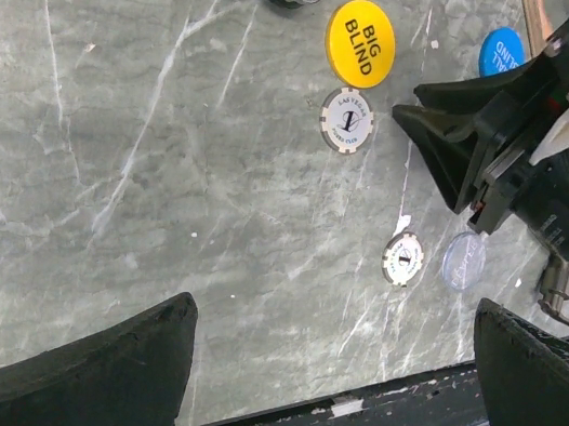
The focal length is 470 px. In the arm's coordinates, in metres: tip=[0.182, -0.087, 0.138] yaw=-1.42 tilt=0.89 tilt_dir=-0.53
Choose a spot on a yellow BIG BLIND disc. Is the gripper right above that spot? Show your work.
Yellow BIG BLIND disc: pixel (359, 30)
Where the gripper would land: (191, 234)
Error right in the image ≈ 0.109 m
Error up in the image ≈ 0.115 m
Image right, in the arm's axes = (cos(yaw), sin(yaw)) = (cos(-1.42), sin(-1.42)) = (0.150, -0.989)
Image up, in the arm's axes = (-sin(yaw), cos(yaw)) = (0.989, 0.150)
Move = error right × image right + error up × image up = 0.109 × (0.150, -0.989) + 0.115 × (0.989, 0.150) = (0.130, -0.091) m
Goal = tip + move = (0.182, -0.087) + (0.130, -0.091) = (0.312, -0.178) m
Distance to move = √(0.130² + (-0.091)²) = 0.159 m
Lined up (within 0.02 m)? 0.159 ≥ 0.02, so no
